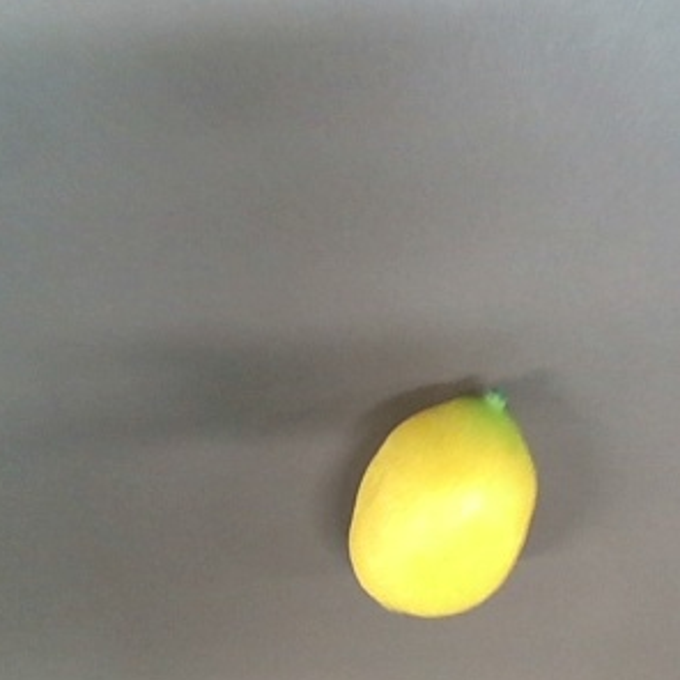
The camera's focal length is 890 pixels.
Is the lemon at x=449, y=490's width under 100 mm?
yes
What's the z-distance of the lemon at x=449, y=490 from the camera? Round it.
0.30 m
